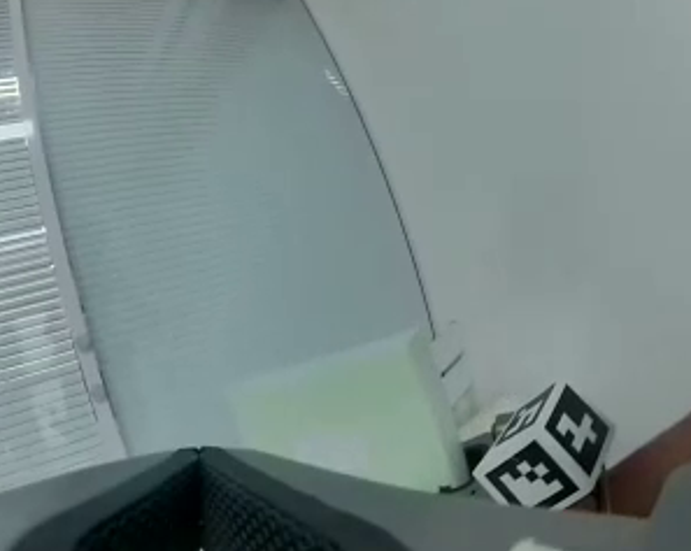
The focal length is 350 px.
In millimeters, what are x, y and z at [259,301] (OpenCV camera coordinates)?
(-203, 62, 830)

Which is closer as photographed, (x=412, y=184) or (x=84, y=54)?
(x=84, y=54)

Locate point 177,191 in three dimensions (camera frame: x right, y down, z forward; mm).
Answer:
(-374, -201, 735)

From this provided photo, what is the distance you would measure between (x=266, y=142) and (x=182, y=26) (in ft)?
1.48

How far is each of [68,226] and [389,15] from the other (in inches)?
57.44

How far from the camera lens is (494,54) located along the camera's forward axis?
1.15m

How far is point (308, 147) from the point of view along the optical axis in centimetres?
106.3

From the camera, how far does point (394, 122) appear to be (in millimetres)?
1381

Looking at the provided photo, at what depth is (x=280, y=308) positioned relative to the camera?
870mm

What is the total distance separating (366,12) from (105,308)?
156.2 cm

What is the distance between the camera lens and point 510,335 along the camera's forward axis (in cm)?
122.0

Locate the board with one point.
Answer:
[350, 419]

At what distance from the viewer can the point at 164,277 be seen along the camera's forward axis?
67.3cm

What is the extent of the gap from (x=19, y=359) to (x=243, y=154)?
0.73m

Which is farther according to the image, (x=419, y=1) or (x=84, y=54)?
(x=419, y=1)

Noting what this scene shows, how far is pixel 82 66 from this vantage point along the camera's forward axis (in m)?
0.61

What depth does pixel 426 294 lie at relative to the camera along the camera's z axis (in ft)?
4.49

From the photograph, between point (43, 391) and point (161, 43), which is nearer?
point (43, 391)
